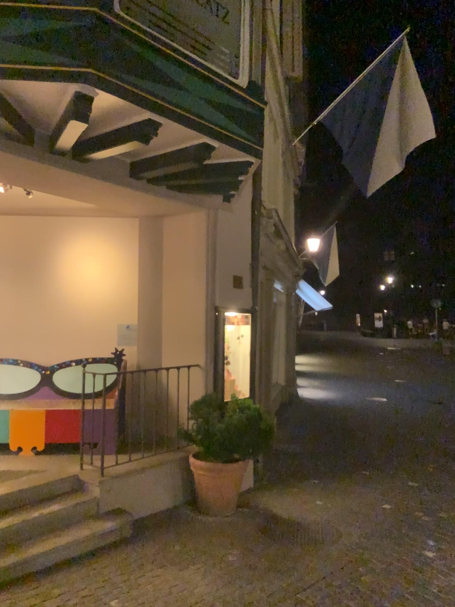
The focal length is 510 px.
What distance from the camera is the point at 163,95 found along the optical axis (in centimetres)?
339

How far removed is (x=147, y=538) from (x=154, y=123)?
312 cm

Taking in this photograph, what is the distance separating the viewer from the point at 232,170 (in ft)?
14.6

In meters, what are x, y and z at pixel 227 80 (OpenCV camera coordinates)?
(0.01, -1.68, 3.92)

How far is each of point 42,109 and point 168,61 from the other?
2.95 feet

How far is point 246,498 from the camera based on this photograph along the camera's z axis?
483 cm

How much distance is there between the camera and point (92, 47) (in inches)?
119

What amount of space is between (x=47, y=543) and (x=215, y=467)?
1.53 metres

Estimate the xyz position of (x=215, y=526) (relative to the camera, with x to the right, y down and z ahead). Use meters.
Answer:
(-0.09, 1.91, 4.21)

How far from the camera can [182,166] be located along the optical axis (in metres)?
4.16

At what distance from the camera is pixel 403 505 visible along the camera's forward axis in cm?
486

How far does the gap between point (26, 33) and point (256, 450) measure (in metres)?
3.74

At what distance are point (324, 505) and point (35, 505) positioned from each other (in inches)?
101

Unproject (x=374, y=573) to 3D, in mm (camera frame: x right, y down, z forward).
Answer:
(1031, 1929, 3525)

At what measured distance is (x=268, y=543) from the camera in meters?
3.93

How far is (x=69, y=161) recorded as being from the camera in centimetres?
387

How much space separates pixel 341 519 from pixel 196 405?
5.31 feet

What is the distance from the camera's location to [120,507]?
4246 mm
